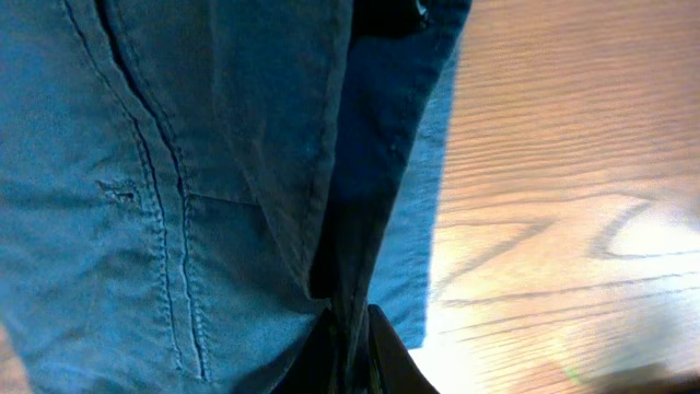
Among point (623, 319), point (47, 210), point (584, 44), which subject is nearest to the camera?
point (47, 210)

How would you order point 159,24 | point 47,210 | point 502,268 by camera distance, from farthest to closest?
point 502,268 → point 47,210 → point 159,24

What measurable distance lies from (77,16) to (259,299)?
0.631 feet

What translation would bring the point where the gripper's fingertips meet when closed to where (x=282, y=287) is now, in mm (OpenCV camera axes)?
(-46, 27, 145)

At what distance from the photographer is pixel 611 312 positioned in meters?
0.306

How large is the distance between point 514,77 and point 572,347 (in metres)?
0.242

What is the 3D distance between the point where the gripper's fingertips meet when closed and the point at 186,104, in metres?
0.171

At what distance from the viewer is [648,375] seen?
0.337 meters

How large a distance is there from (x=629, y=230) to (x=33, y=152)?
0.420 metres

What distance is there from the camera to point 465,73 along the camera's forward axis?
0.740 ft

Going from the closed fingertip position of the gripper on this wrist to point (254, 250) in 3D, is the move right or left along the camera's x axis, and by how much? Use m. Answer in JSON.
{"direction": "left", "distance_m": 0.063}

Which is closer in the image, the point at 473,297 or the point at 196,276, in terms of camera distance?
the point at 196,276

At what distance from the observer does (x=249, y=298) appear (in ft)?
0.787

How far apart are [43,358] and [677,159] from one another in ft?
1.570

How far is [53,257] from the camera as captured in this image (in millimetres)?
219

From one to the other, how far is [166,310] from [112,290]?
0.036 meters

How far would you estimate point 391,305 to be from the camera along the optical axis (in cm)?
26.6

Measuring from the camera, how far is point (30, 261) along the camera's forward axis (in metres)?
0.217

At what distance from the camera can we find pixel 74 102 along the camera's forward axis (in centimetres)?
20.0

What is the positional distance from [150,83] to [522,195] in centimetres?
25.4

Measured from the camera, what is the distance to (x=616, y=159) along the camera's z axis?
0.262m

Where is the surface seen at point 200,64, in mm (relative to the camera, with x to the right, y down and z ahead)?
(-86, -76, 200)

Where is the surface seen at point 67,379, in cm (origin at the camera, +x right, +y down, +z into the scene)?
(-19.7, 12.5, 24.2)

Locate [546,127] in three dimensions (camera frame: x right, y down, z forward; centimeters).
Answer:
(13.5, -4.9, 24.6)

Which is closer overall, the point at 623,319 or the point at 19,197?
the point at 19,197

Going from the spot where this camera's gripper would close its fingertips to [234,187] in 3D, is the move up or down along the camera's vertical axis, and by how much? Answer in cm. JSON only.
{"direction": "up", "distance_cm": 4.0}

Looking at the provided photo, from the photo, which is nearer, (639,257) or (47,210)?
(47,210)
